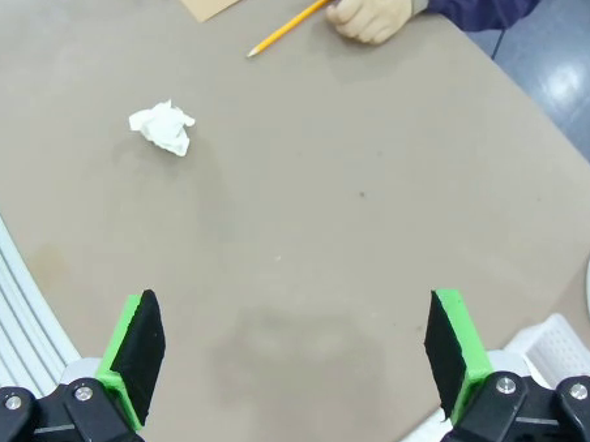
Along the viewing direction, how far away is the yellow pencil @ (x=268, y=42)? Maybe 55.8 cm.
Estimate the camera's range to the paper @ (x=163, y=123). I'd estimate 48.9 cm.
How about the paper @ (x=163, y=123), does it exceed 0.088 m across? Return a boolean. False
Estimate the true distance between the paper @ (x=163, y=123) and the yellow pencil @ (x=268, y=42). They're about 16.4 cm apart.
